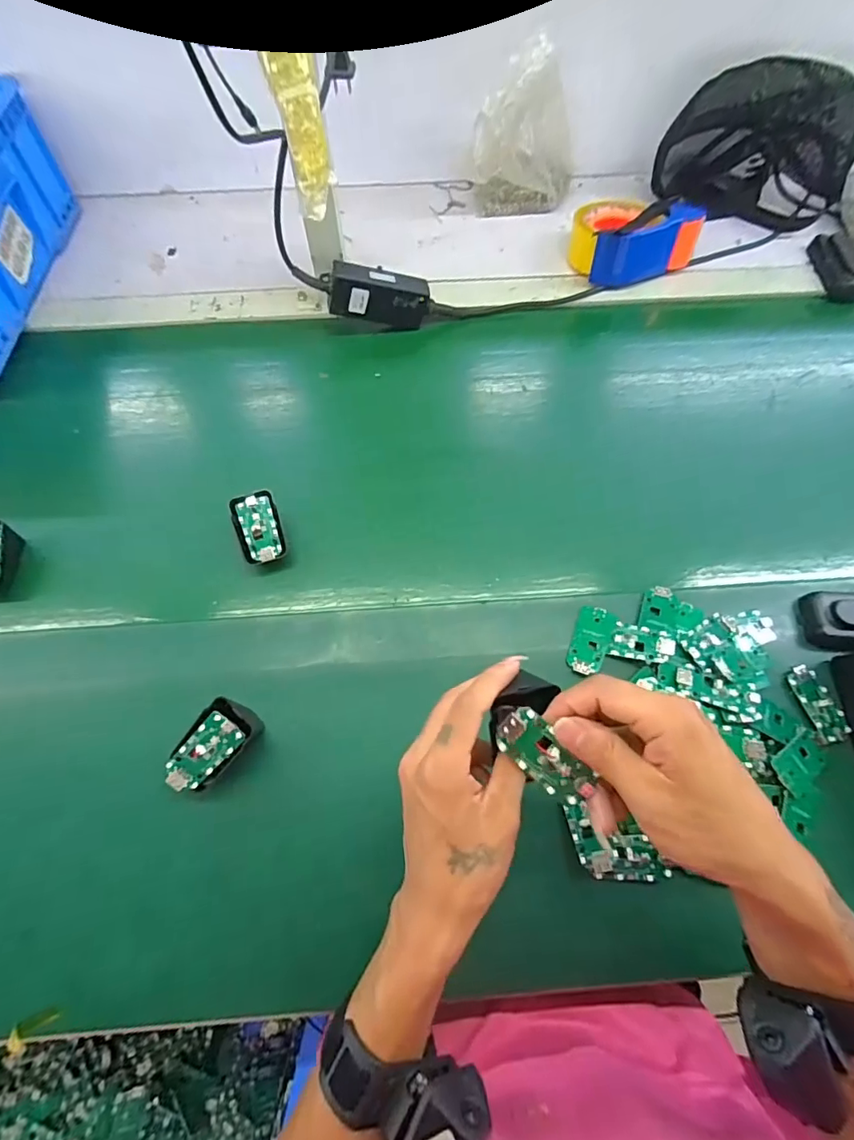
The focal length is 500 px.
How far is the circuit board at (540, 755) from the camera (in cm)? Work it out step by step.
Edges: (503, 718), (588, 797)
Physical size ≈ 6.6 cm
Size in the image = √((588 - 503)² + (797 - 718)²) = 116 px
Depth = focal length · physical size / size in the image = 500 · 6.6 / 116 = 28.4 cm
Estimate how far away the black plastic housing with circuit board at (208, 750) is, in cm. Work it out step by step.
Edges: (246, 707), (170, 788)
Physical size ≈ 8.8 cm
Size in the image = √((246 - 170)² + (788 - 707)²) = 111 px
Depth = focal length · physical size / size in the image = 500 · 8.8 / 111 = 39.6 cm
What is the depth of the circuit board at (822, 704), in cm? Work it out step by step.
Edges: (797, 665), (841, 743)
Physical size ≈ 7.8 cm
Size in the image = √((841 - 797)² + (743 - 665)²) = 90 px
Depth = focal length · physical size / size in the image = 500 · 7.8 / 90 = 43.3 cm
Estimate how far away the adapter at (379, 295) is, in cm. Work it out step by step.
Edges: (330, 285), (429, 309)
Physical size ≈ 12.1 cm
Size in the image = √((429 - 330)² + (309 - 285)²) = 102 px
Depth = focal length · physical size / size in the image = 500 · 12.1 / 102 = 59.3 cm
